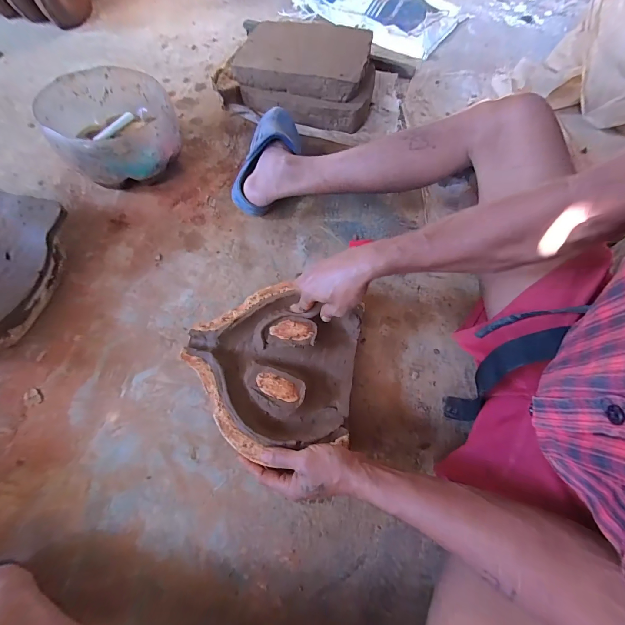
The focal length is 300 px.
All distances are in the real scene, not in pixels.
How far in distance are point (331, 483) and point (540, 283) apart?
384 millimetres

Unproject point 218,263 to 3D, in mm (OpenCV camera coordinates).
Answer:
(-180, -94, 586)

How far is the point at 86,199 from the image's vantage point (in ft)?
2.05

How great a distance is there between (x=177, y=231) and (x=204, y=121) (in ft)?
1.09

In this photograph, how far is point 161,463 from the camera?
0.43m

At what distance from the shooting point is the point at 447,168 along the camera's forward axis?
510mm

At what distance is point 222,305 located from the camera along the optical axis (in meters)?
0.55

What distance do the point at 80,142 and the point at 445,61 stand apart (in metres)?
1.03

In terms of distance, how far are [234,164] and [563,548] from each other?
80.5cm

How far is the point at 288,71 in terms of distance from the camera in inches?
27.08

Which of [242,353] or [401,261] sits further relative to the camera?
[242,353]

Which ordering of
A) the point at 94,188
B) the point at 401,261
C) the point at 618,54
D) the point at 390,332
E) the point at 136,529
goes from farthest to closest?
the point at 618,54 → the point at 94,188 → the point at 390,332 → the point at 136,529 → the point at 401,261

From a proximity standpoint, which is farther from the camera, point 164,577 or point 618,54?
point 618,54

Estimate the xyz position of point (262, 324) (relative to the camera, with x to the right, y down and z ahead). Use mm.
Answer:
(-79, 18, 481)

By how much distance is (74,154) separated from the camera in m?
0.55

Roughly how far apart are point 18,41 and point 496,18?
5.076ft

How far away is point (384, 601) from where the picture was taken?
383mm

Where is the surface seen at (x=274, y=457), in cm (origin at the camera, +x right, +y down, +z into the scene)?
(-4.7, 18.1, 38.3)

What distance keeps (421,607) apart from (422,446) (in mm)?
187

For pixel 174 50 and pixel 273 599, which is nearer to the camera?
pixel 273 599

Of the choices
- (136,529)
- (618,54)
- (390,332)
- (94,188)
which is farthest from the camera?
(618,54)

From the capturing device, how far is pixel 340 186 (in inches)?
21.73

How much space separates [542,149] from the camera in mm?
455
